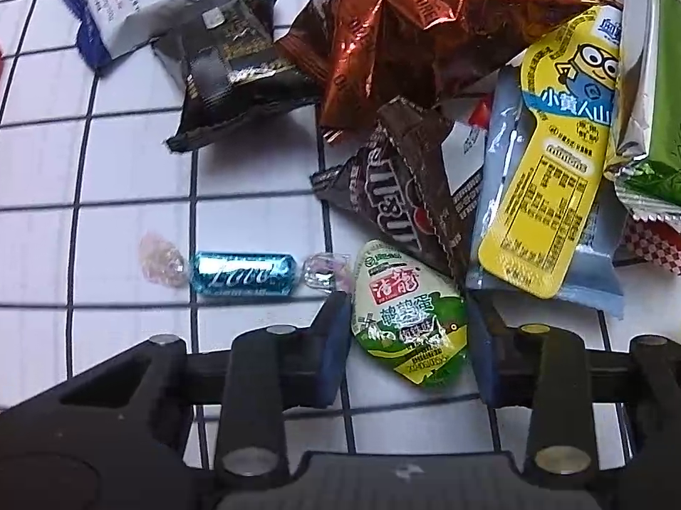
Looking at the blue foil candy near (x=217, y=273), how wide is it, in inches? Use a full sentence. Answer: The blue foil candy near (x=217, y=273) measures 0.5in across.
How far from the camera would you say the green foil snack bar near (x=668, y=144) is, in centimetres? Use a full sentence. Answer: The depth of the green foil snack bar near (x=668, y=144) is 14.2cm.
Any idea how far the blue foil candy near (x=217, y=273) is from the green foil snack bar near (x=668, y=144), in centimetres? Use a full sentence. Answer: The Euclidean distance from the blue foil candy near (x=217, y=273) to the green foil snack bar near (x=668, y=144) measures 14.2cm.
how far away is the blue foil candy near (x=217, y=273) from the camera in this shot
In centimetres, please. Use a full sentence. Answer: Relative to the camera, the blue foil candy near (x=217, y=273) sits at a depth of 15.8cm.
